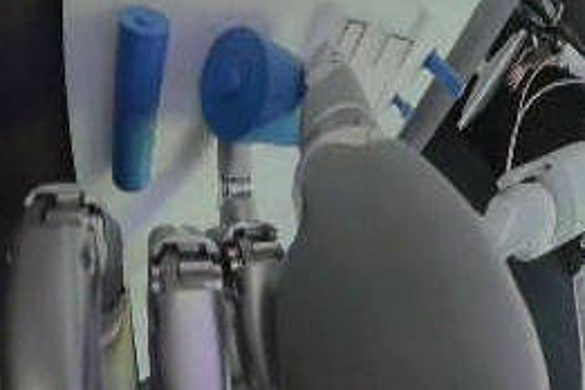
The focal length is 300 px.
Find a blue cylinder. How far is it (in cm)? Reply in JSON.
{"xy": [142, 30], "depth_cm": 6.7}
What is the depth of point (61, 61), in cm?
6.7
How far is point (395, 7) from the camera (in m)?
0.175
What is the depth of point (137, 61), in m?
0.070
